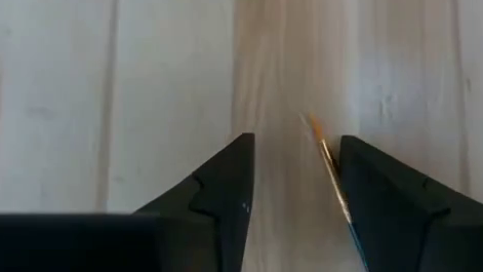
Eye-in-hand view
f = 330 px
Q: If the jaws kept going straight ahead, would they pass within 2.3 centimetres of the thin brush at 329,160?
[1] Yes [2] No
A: 1
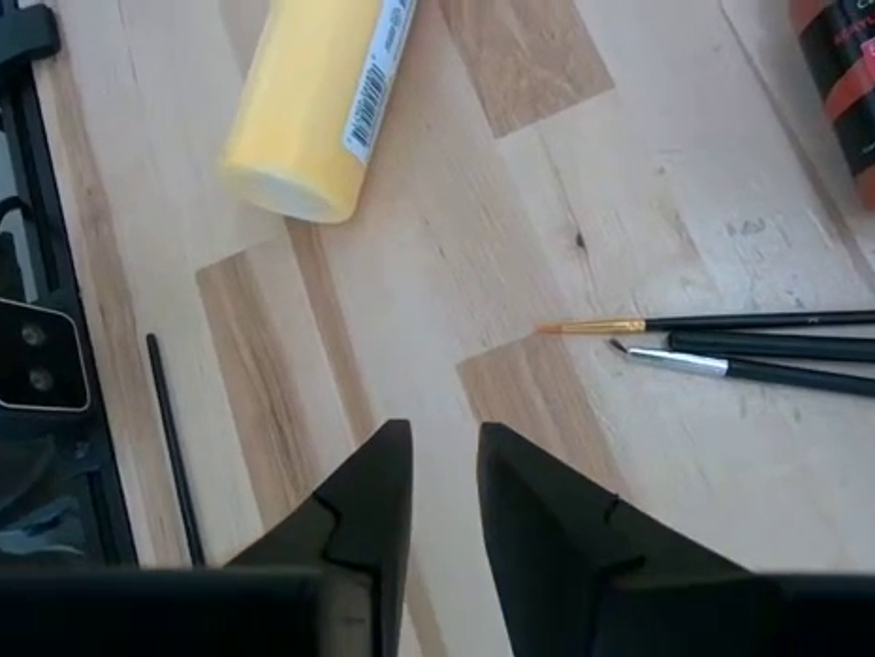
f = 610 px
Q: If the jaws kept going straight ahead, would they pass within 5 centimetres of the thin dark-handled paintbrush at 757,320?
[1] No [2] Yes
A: 1
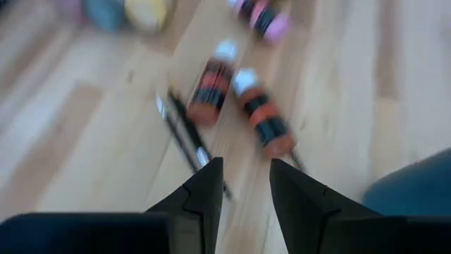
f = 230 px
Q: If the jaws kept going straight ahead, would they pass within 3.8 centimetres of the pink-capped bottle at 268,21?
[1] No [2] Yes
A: 1
